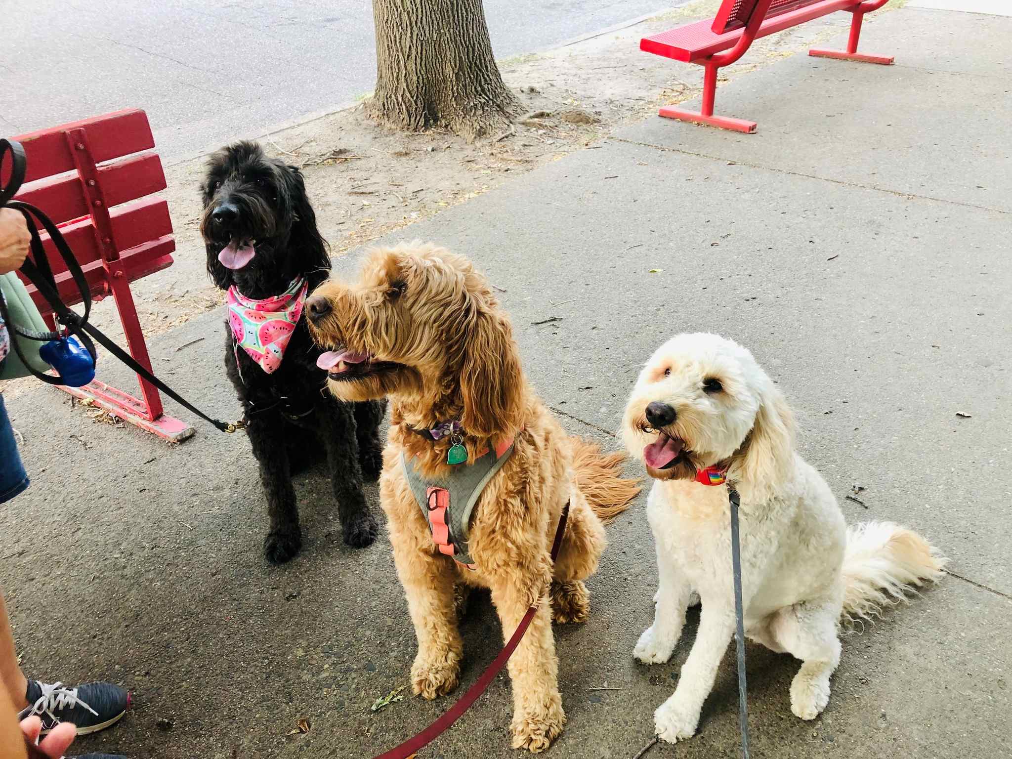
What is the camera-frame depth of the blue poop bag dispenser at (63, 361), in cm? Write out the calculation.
Edges: (58, 338), (82, 386)
Actual span across the view: about 16.5 cm
Span in the image = sqrt((82 - 58)^2 + (386 - 338)^2) = 54 px
Focal length: about 760 px
Distance = focal length * actual span / span in the image = 760 * 16.5 / 54 = 232.2 cm
